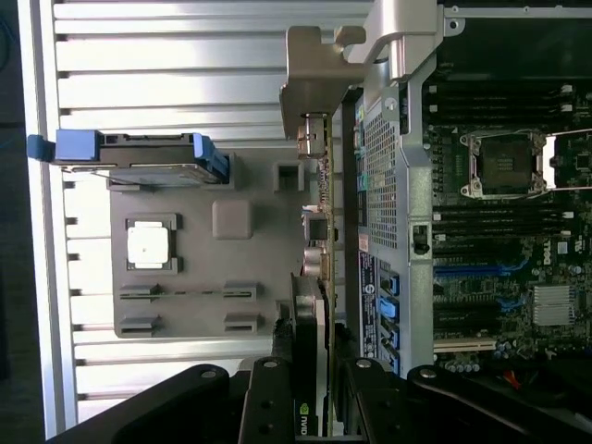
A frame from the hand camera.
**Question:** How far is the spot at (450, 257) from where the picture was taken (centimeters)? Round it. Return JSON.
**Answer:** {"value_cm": 40}

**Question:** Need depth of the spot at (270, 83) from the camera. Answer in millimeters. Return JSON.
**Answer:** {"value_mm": 406}

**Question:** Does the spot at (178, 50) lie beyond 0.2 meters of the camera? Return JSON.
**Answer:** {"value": true}

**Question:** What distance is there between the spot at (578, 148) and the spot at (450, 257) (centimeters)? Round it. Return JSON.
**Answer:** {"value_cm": 19}

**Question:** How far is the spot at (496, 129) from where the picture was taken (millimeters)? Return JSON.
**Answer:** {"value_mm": 396}

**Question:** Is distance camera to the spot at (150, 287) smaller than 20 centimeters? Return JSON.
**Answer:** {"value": false}

